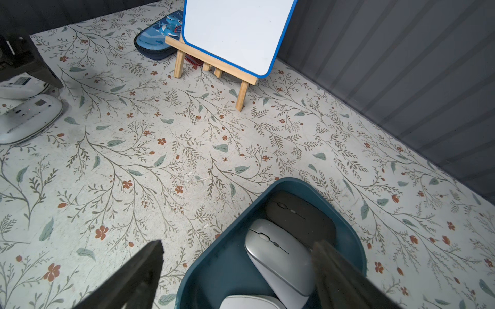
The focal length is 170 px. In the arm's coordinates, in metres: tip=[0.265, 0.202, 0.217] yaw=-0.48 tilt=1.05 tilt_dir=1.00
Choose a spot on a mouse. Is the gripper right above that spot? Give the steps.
Mouse: at (279, 255)
Where the gripper would land: (218, 264)
Gap right in the picture ≈ 0.079 m
Gap up in the picture ≈ 0.009 m
Picture right, in the arm's axes = (cos(yaw), sin(yaw)) = (cos(-0.48), sin(-0.48)) = (0.887, -0.462)
Picture up, in the arm's axes = (-sin(yaw), cos(yaw)) = (0.462, 0.887)
Move = gap right × picture right + gap up × picture up = 0.079 × (0.887, -0.462) + 0.009 × (0.462, 0.887) = (0.074, -0.029) m
New position = tip + move = (0.265, 0.202) + (0.074, -0.029) = (0.339, 0.173) m
Length of the move = √(0.074² + (-0.029)²) = 0.079 m
Lined up (within 0.02 m)? 0.079 ≥ 0.02, so no
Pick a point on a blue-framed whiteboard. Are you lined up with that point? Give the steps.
Blue-framed whiteboard: at (236, 30)
Where the gripper would land: (218, 264)
Gap right in the picture ≈ -0.003 m
Gap up in the picture ≈ 0.357 m
Picture right, in the arm's axes = (cos(yaw), sin(yaw)) = (cos(-0.48), sin(-0.48)) = (0.887, -0.462)
Picture up, in the arm's axes = (-sin(yaw), cos(yaw)) = (0.462, 0.887)
Move = gap right × picture right + gap up × picture up = -0.003 × (0.887, -0.462) + 0.357 × (0.462, 0.887) = (0.162, 0.318) m
New position = tip + move = (0.265, 0.202) + (0.162, 0.318) = (0.427, 0.520) m
Length of the move = √(0.162² + 0.318²) = 0.357 m
Lined up (within 0.02 m)? 0.357 ≥ 0.02, so no
